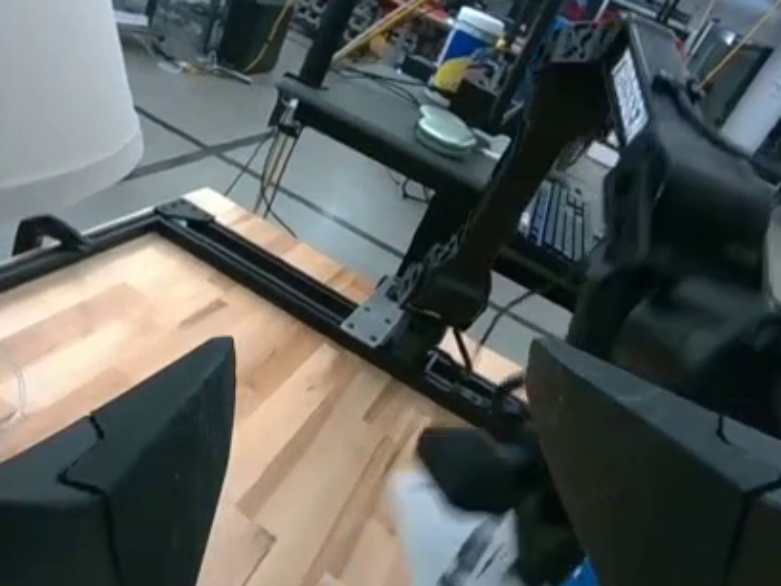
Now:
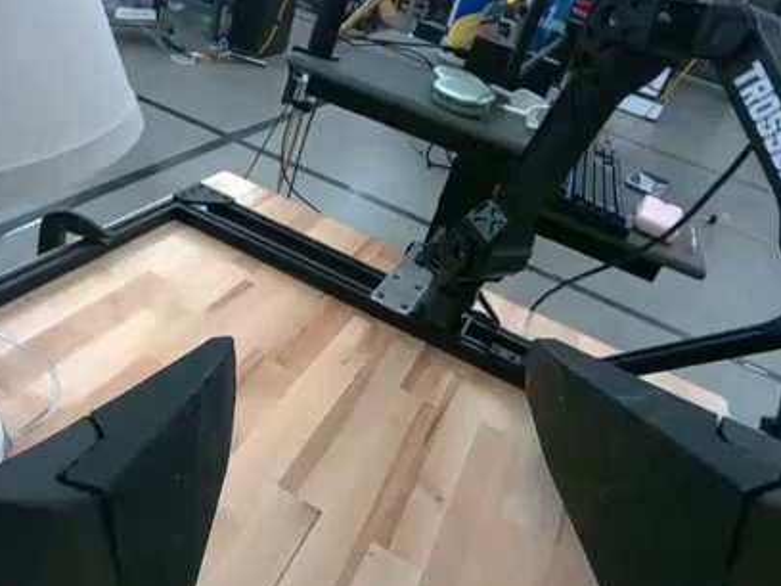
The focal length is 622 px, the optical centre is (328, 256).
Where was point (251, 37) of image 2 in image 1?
[240, 53]
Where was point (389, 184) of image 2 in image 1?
[366, 214]
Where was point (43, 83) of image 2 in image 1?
[55, 106]
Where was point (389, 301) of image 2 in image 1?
[358, 332]
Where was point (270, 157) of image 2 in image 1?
[252, 176]
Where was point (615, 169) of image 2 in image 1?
[585, 221]
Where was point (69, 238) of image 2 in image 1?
[46, 242]
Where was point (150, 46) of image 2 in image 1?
[138, 51]
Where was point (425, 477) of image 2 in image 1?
[381, 511]
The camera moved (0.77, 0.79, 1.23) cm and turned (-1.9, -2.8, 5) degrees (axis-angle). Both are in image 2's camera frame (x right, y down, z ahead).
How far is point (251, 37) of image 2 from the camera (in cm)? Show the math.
Match in image 1: (240, 53)
Lens distortion: small
Without the rotation = (240, 53) rotated by (1.9, 2.8, -5) degrees = (252, 39)
Disparity in y = 39 - 37 = 2 px, too small to triangulate
Depth by eye ~ 457.2 cm
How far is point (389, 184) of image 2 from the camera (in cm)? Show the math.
Match in image 1: (366, 214)
Lens distortion: small
Without the rotation = (366, 214) rotated by (1.9, 2.8, -5) degrees = (392, 189)
Disparity in y = 189 - 184 = 5 px, too small to triangulate
Depth by eye ~ 339.3 cm
